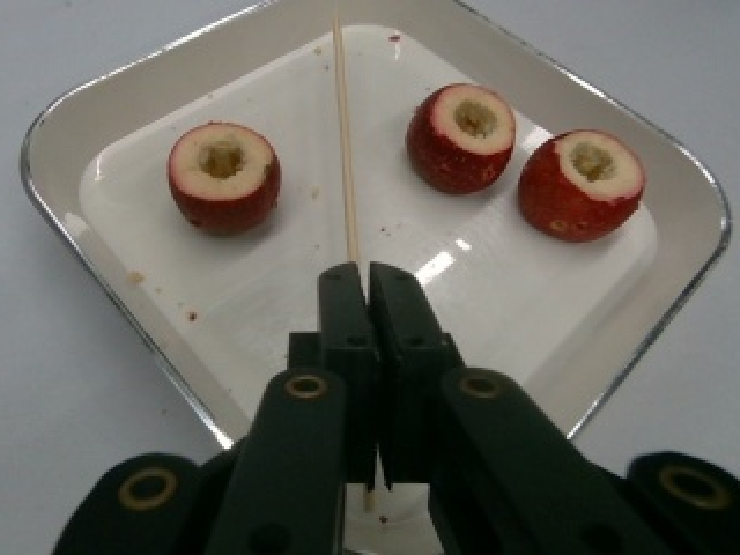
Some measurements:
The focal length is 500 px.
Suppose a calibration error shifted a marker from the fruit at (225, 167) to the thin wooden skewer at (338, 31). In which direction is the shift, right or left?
Right
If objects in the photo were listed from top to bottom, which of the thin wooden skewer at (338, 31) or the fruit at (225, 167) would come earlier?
The thin wooden skewer
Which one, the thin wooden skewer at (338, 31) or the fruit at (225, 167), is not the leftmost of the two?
The thin wooden skewer
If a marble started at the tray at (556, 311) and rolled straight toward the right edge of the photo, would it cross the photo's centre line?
No
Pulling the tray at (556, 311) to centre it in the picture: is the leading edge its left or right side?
Left
